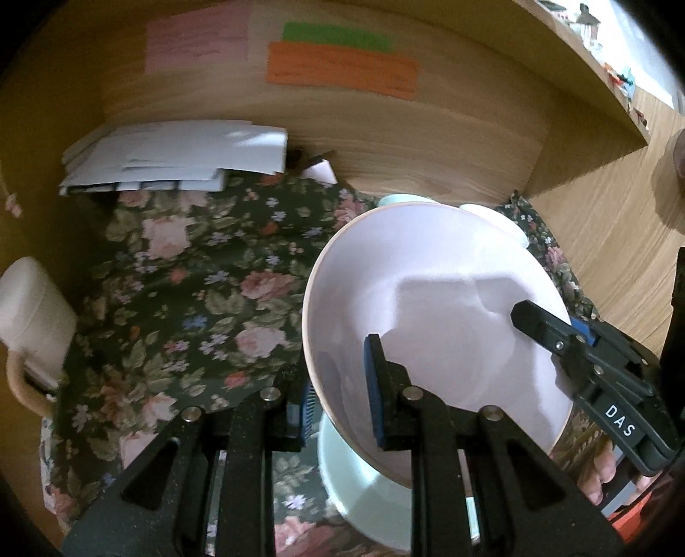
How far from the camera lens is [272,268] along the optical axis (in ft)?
1.016

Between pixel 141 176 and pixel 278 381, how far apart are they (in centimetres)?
21.7

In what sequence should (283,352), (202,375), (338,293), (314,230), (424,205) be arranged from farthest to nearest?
(314,230)
(283,352)
(202,375)
(424,205)
(338,293)

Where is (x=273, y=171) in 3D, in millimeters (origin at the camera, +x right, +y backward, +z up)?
(-60, -212, 91)

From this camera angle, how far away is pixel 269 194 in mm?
265

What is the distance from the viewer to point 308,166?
308 millimetres

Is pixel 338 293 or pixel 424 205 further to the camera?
pixel 424 205

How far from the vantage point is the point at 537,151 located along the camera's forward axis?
0.385 m

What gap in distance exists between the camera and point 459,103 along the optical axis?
1.039 feet

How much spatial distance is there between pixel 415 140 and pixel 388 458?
16.19 inches

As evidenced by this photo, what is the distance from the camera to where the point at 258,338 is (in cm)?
24.5

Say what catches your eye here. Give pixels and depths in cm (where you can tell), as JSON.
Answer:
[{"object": "floral cloth", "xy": [193, 300], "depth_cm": 25.3}, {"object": "cream mug", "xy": [30, 317]}, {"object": "pale green plate", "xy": [364, 493], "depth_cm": 13.9}, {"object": "large pale pink plate", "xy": [437, 309], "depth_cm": 16.1}]

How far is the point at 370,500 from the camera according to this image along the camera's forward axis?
0.136 meters

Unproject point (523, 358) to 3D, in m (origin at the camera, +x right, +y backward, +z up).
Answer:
(0.115, -0.133, -0.052)

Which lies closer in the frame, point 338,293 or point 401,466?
point 401,466

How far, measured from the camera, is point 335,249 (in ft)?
0.407

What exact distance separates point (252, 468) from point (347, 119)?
1.265 feet

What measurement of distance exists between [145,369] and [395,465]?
9.31 inches
